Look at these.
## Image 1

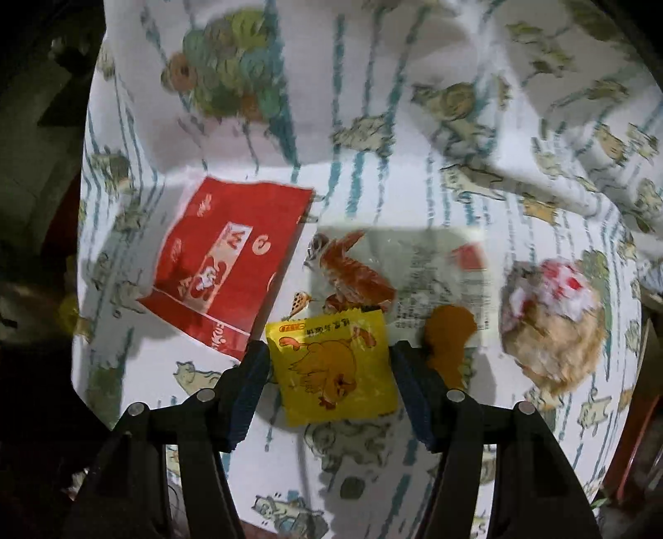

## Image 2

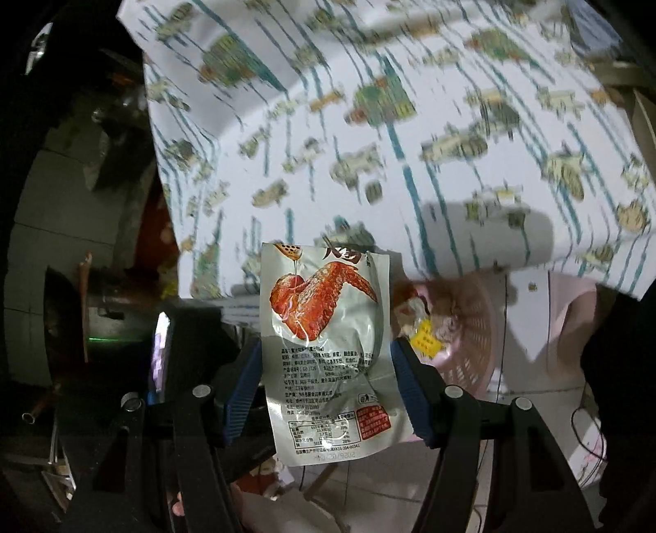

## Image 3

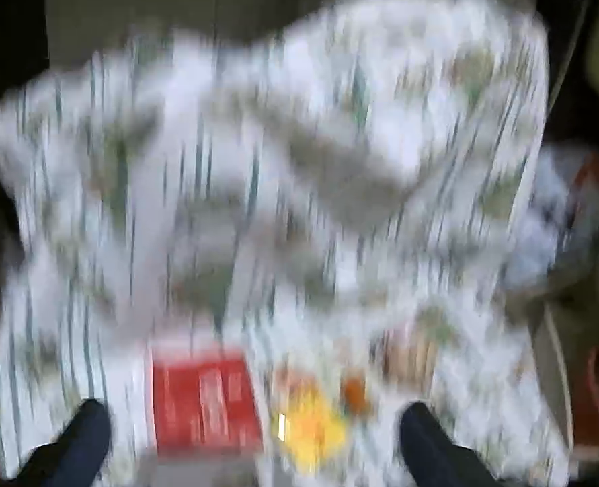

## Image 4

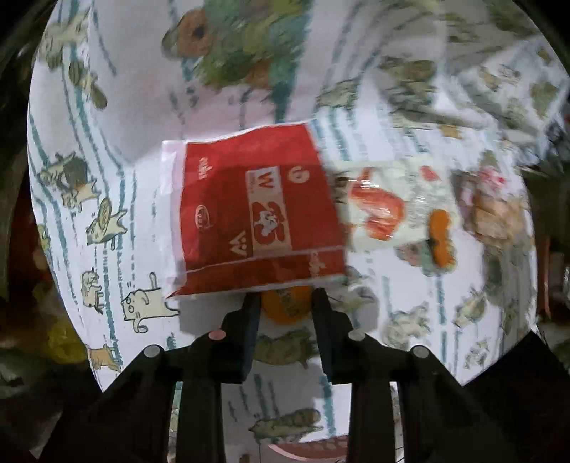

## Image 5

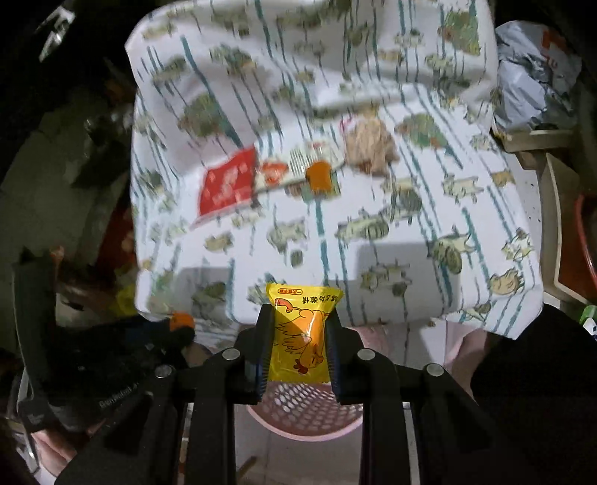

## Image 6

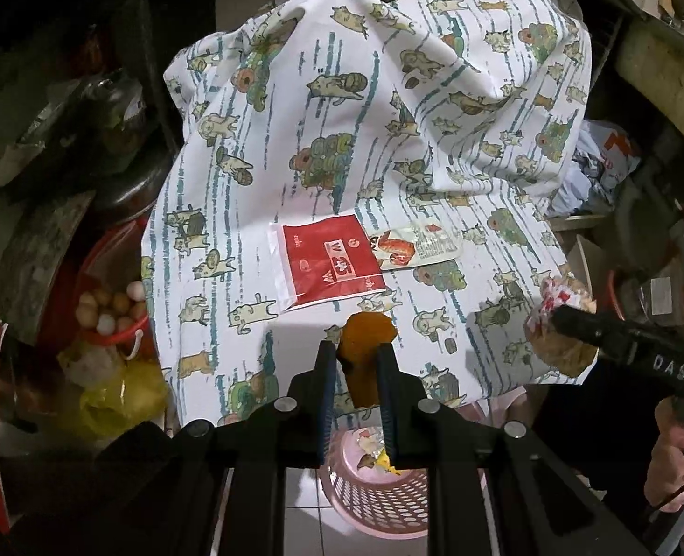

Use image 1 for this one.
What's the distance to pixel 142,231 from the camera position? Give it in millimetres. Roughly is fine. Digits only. 169
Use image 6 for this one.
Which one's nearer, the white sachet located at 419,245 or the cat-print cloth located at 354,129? cat-print cloth
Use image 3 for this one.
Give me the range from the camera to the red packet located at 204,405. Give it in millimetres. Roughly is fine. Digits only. 345
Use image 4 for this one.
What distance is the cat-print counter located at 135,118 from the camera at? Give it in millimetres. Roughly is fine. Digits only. 93
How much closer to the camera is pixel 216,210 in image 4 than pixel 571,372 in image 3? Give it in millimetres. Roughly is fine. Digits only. 440
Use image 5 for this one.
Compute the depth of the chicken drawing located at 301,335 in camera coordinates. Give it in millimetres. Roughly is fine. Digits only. 108
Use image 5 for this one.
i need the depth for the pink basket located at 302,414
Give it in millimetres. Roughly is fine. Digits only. 325
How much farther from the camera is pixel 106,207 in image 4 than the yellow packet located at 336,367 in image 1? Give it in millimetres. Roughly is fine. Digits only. 20
